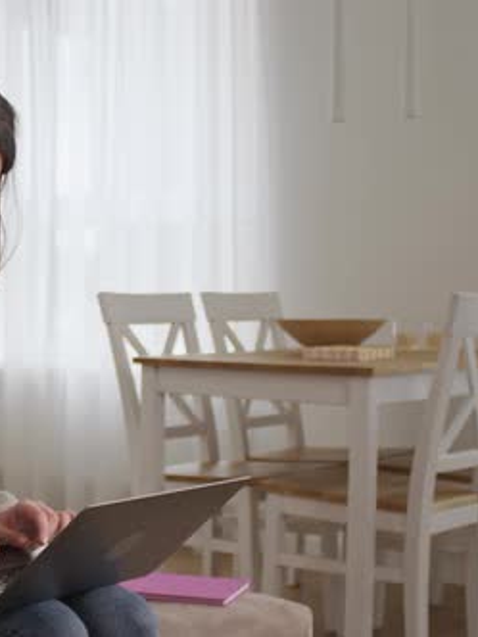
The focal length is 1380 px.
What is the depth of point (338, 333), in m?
3.564
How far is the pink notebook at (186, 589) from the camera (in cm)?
207.0
